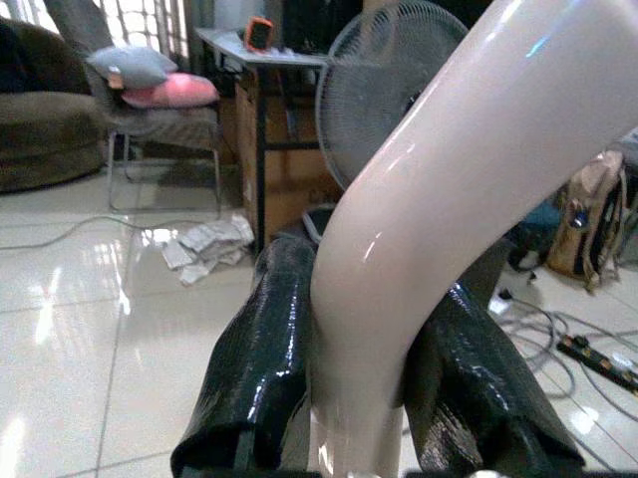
What's the spatial distance between point (389, 328) and point (355, 193) (centimeters)?
Answer:
Approx. 2.2 cm.
What is the depth separation between point (420, 198) and point (251, 64), the farther of the two (centimeters)?
Answer:
Approx. 85.0 cm.
Point to the cream dustpan handle, then give the depth in centimeters. Don't guess: give n/a if it isn't shown.
Answer:
(439, 199), 5.8 cm
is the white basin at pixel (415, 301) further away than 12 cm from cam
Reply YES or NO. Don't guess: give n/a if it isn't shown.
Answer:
n/a
